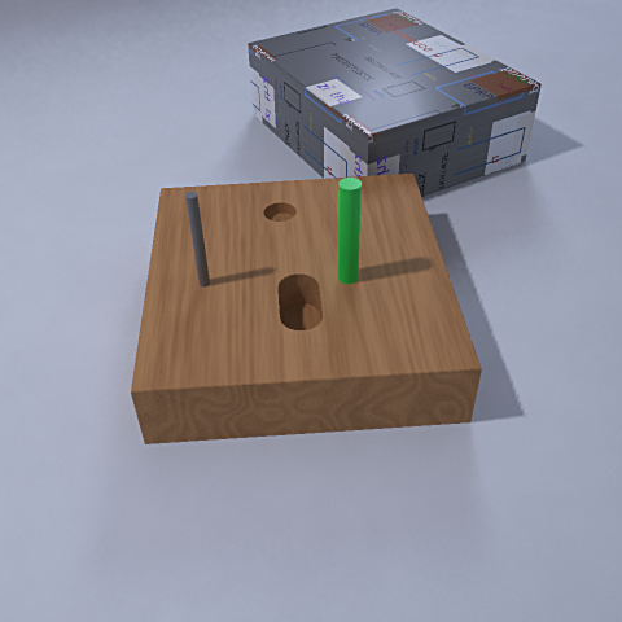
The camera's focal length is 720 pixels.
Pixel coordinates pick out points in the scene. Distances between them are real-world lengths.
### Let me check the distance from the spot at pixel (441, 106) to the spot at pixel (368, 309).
Roughly 0.21 m.

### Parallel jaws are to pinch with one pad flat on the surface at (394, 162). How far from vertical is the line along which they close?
Roughly 90 degrees.

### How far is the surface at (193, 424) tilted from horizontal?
Roughly 90 degrees.

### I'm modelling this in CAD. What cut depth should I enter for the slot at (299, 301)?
Roughly 0.02 m.

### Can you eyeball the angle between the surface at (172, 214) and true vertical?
Roughly 90 degrees.

